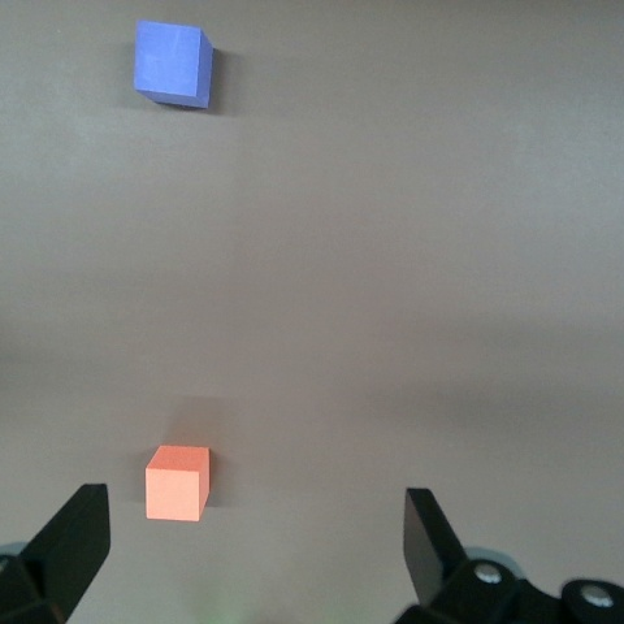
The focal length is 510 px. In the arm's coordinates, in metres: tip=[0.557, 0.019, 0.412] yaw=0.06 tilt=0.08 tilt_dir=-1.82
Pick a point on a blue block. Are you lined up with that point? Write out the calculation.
Blue block: at (174, 52)
Going straight down, the gripper lands at: (290, 294)
Gap right in the picture ≈ -0.105 m
Gap up in the picture ≈ 0.239 m
Picture right, in the arm's axes = (cos(yaw), sin(yaw)) = (cos(0.06), sin(0.06)) = (0.998, 0.060)
Picture up, in the arm's axes = (-sin(yaw), cos(yaw)) = (-0.060, 0.998)
Move = gap right × picture right + gap up × picture up = -0.105 × (0.998, 0.060) + 0.239 × (-0.060, 0.998) = (-0.119, 0.232) m
New position = tip + move = (0.557, 0.019) + (-0.119, 0.232) = (0.438, 0.251) m
Distance to move = √((-0.119)² + 0.232²) = 0.261 m
Lined up (within 0.02 m)? 0.261 ≥ 0.02, so no
